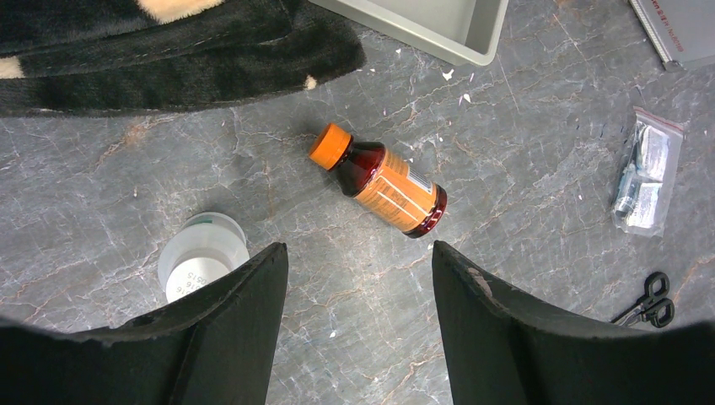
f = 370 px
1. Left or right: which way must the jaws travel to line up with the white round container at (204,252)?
left
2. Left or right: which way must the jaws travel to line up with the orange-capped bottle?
right
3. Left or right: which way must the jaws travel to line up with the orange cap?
left
